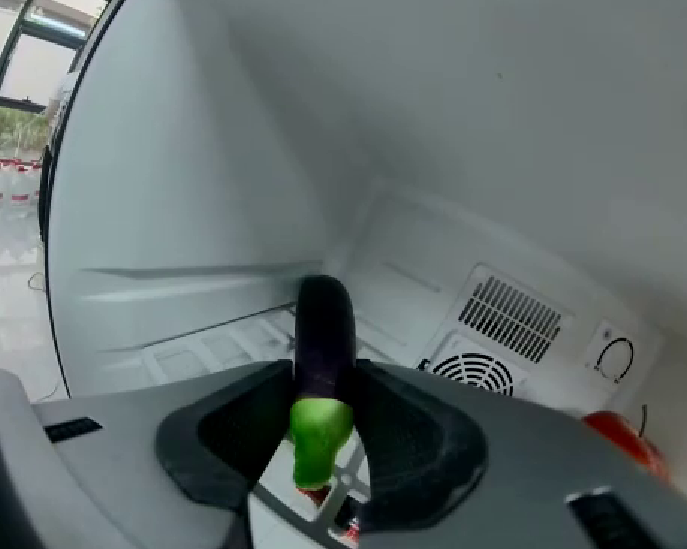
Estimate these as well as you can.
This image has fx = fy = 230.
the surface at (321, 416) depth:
9.5 centimeters.
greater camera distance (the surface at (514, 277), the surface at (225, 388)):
The surface at (514, 277).
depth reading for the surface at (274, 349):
14.2 centimeters.
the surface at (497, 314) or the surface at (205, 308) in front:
The surface at (205, 308).
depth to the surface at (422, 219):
18.2 centimeters.
